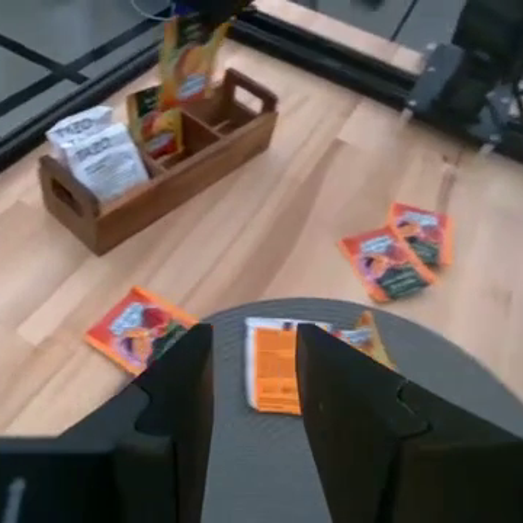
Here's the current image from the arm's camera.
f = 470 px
Can you tell me whether the orange-red packet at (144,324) is more than 500 mm from the gripper's fingertips in a straight line?
No.
Picture-wise, does getting the wooden box at (218,146) to the orange-red packet require moving it down or up?
Down.
Is 700 mm forward too short, in the sense that the gripper's fingertips would stop short of the wooden box at (218,146)?
No.
